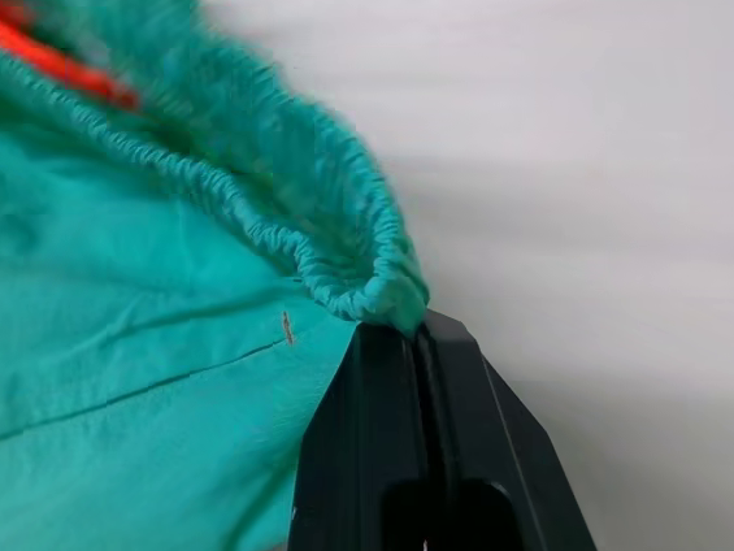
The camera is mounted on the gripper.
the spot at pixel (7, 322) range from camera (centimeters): 13.4
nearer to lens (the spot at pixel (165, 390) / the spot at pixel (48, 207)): spot at pixel (165, 390)
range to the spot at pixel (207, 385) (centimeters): 11.4
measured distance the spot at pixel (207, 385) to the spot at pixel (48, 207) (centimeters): 7.7
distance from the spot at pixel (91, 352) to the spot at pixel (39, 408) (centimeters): 2.0
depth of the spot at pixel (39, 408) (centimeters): 12.5
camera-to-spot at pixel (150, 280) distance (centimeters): 12.8
